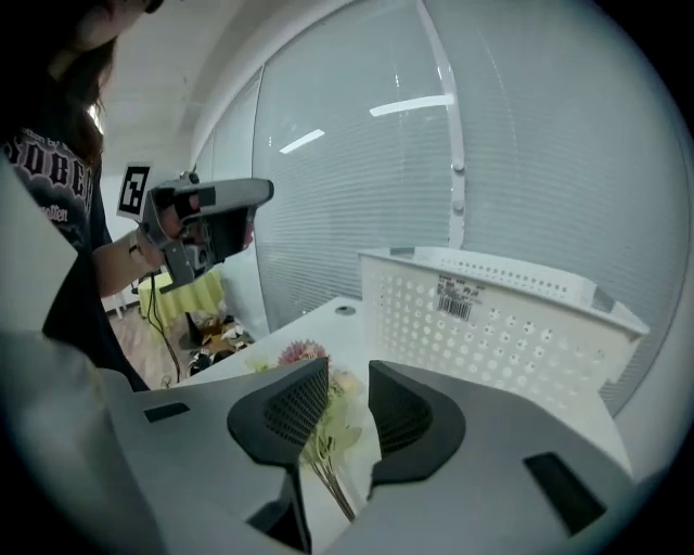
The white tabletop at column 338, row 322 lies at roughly 0.463m from the camera.
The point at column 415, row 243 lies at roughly 0.475m from the camera.
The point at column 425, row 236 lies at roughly 0.454m from the camera.
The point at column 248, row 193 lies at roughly 0.140m from the camera.
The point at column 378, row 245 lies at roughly 0.541m from the camera.
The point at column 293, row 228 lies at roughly 0.740m from the camera.
